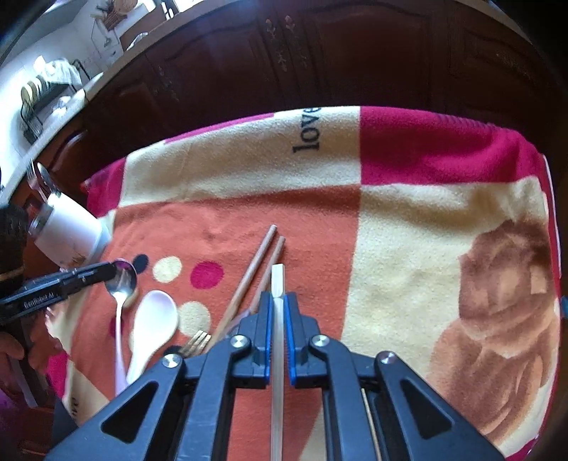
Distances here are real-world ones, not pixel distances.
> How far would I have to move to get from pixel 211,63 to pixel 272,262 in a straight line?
~594 millimeters
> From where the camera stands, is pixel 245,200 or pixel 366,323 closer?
pixel 366,323
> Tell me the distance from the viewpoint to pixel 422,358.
~103 millimeters
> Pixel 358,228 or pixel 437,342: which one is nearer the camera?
pixel 437,342
